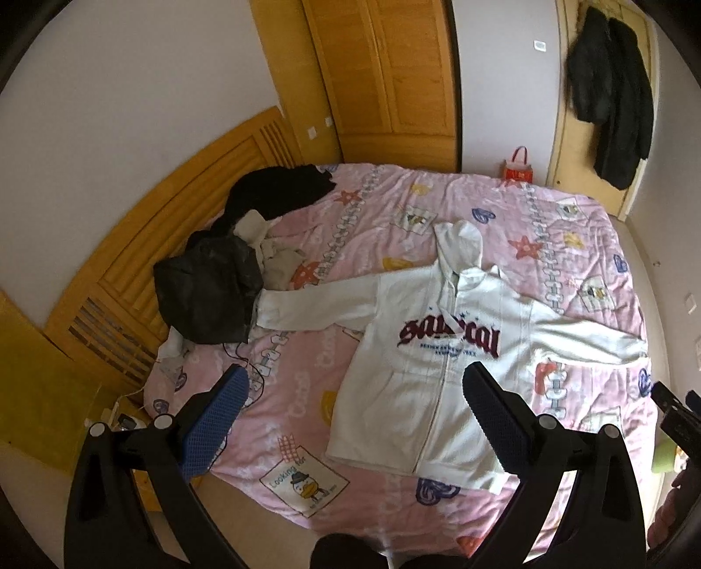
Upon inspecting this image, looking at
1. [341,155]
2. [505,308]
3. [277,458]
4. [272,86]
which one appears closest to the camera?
[277,458]

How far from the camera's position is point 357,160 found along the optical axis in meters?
2.21

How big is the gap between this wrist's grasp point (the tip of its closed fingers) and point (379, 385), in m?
0.68

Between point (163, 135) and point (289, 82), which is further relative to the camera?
point (289, 82)

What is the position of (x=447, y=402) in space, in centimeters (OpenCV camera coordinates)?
(26.8, 31.5, 68.2)

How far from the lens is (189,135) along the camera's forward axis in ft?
3.33

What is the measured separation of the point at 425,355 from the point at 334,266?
0.53 m

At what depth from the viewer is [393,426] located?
0.67m

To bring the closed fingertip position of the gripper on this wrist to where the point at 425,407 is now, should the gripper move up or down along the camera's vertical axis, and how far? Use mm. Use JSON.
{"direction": "down", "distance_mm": 294}

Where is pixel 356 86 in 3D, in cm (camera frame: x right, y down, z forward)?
(2.9, -158.2, 166.5)

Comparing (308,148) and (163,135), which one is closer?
(163,135)

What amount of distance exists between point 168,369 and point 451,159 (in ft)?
7.64

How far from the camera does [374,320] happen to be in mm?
903

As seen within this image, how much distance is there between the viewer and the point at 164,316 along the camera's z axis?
101.1 centimetres

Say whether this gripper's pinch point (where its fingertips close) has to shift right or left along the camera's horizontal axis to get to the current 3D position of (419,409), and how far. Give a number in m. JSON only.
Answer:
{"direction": "right", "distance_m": 0.188}

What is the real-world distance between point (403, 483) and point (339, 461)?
18.6 centimetres

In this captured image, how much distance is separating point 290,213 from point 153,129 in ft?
2.79

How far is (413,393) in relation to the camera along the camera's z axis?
0.72 meters

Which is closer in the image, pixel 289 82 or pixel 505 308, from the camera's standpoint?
pixel 505 308

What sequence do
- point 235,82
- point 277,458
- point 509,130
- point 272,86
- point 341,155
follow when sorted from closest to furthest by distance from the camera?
point 277,458 → point 235,82 → point 272,86 → point 509,130 → point 341,155

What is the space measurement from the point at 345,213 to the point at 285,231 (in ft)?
1.05

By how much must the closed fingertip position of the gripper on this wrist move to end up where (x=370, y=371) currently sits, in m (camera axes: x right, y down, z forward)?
(0.054, 0.214, 0.667)

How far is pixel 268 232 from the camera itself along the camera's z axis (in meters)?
1.21

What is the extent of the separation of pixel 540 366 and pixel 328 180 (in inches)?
56.84

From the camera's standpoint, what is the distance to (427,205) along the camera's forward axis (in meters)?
1.27

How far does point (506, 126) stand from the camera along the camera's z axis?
5.263ft

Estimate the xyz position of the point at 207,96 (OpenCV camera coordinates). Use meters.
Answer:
(-0.775, -1.038, 1.005)
